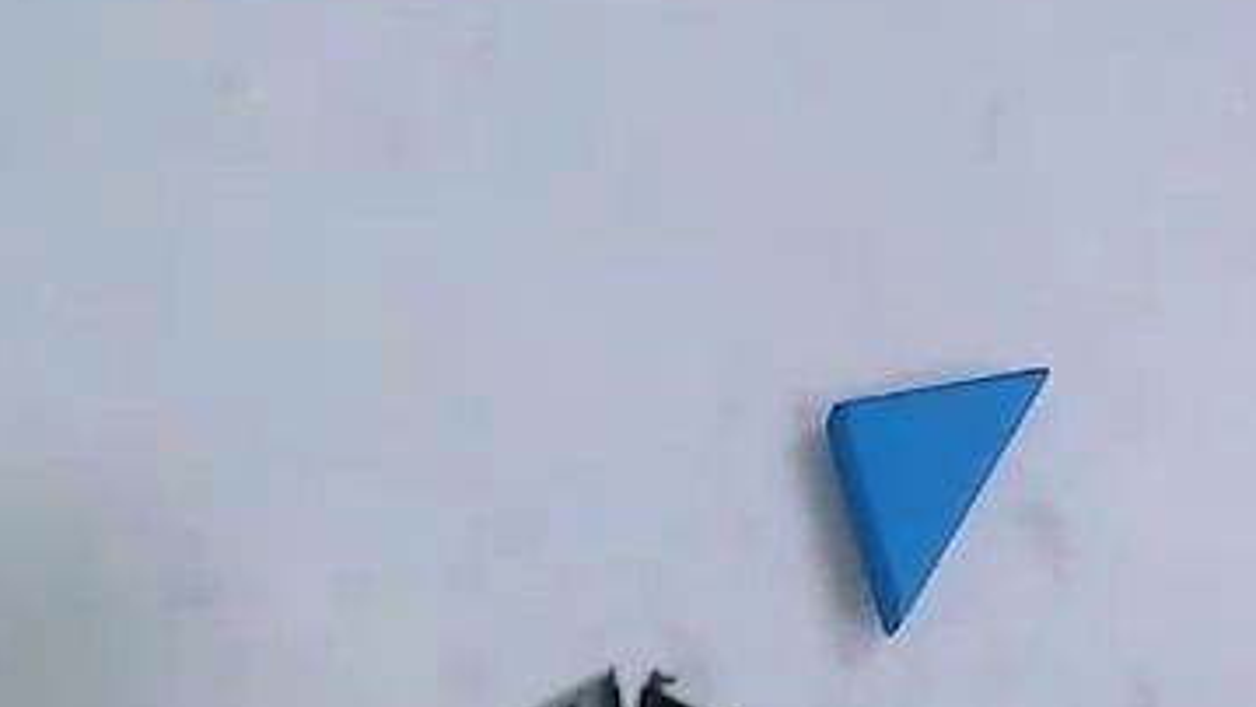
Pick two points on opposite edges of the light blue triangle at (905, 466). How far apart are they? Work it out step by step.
Physical size ≈ 2.3 cm
Endpoints: (827, 420), (972, 506)
Size in pixels = √((972 - 827)² + (506 - 420)²) = 169 px
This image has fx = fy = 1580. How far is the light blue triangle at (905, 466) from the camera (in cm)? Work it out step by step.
Depth = focal length × physical size / size in pixels = 1580 × 2.3 / 169 = 21.5 cm
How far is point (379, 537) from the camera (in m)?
0.214
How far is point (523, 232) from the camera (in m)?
0.234
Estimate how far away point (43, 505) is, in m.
0.210
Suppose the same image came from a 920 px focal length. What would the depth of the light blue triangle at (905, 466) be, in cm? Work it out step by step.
Depth = focal length × physical size / size in pixels = 920 × 2.3 / 169 = 12.5 cm
